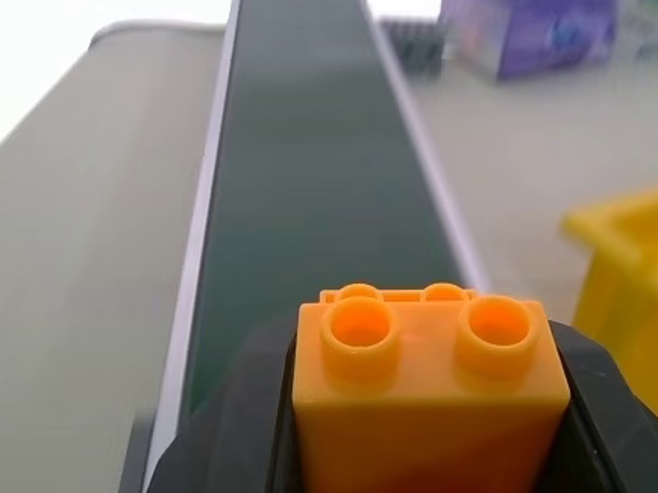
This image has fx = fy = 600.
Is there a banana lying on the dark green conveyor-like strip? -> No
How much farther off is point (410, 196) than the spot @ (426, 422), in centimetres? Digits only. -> 15.5
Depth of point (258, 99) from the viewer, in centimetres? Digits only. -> 29.5
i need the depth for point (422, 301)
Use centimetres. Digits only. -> 8.2
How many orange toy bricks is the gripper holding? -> Just one
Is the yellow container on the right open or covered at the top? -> Open
